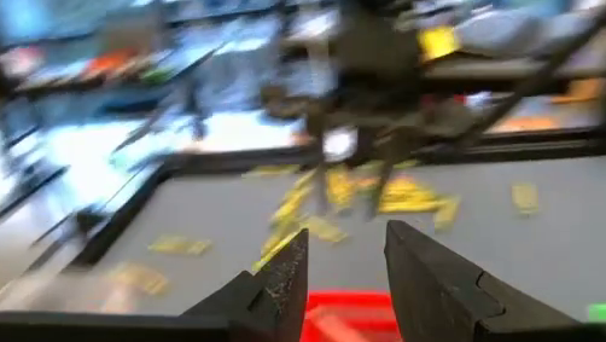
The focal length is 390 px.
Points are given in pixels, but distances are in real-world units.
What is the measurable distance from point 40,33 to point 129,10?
782 millimetres

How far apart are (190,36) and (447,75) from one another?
9.599 ft

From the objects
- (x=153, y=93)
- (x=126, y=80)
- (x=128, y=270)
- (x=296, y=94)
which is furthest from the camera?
(x=153, y=93)

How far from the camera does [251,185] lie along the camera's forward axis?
2.117ft

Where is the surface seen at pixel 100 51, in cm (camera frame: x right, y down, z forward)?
(-116.7, -69.0, 224.5)

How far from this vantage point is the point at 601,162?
57.6 centimetres

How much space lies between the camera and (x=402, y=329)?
89 millimetres

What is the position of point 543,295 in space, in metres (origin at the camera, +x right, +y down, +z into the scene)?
(0.237, 0.122, 0.381)

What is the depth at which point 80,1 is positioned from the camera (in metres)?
3.189

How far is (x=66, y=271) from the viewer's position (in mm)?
487

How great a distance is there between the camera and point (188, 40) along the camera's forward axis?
10.949ft

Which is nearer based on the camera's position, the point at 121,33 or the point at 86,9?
the point at 121,33

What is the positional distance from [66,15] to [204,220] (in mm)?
3493

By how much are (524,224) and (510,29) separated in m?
0.718

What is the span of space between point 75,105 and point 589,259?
3846 mm

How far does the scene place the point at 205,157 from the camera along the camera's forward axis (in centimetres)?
73.3

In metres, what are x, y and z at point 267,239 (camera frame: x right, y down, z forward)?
(-0.047, 0.090, 0.513)

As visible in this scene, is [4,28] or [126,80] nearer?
[126,80]

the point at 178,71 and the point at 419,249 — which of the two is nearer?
the point at 419,249

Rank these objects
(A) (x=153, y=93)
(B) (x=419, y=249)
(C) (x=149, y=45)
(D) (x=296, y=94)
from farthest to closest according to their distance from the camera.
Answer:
(A) (x=153, y=93), (C) (x=149, y=45), (D) (x=296, y=94), (B) (x=419, y=249)

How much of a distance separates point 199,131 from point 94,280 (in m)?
2.054

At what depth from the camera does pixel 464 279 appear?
70 millimetres

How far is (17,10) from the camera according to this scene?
3.168 metres
